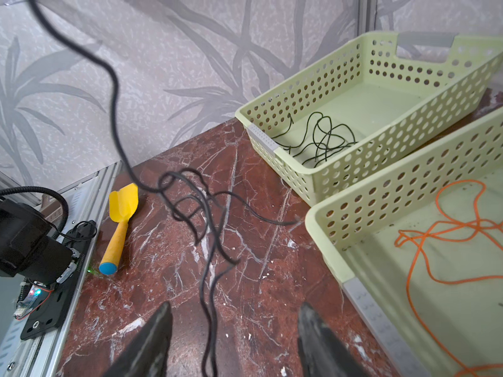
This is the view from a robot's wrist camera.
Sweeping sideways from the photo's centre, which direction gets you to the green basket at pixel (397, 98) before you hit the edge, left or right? right
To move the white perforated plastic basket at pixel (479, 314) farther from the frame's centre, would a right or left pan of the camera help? left
